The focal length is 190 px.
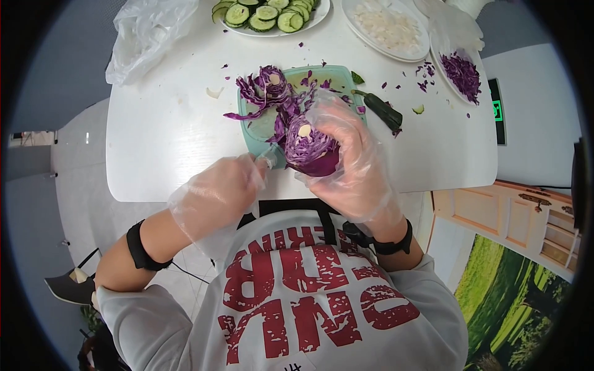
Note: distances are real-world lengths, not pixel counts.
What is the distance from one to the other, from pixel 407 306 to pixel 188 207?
26.4 cm

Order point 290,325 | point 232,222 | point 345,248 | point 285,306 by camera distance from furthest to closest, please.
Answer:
point 345,248
point 232,222
point 285,306
point 290,325

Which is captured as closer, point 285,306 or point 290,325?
point 290,325

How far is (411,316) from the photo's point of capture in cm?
13.9

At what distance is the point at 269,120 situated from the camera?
0.267 m

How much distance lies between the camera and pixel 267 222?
368 millimetres

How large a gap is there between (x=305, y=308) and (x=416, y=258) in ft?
0.742

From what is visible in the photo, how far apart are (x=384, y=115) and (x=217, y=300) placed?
1.188 ft

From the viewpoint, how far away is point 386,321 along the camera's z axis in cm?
14.3

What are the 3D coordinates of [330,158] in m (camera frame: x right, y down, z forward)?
(0.036, -0.028, 0.198)

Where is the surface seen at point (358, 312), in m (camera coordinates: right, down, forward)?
(0.065, 0.134, 0.160)

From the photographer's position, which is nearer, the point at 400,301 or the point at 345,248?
the point at 400,301

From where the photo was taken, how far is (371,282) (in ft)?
0.622

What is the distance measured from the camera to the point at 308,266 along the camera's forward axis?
23.5cm

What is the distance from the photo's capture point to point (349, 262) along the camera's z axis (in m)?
0.231

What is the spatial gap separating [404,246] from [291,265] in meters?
0.167

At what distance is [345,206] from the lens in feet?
0.710

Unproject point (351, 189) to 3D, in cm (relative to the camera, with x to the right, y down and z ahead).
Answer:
(6.0, 0.4, 19.9)

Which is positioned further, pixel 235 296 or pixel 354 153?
pixel 235 296

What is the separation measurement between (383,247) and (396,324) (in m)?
0.126

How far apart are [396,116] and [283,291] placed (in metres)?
0.290

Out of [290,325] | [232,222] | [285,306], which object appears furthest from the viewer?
[232,222]

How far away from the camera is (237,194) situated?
207 millimetres
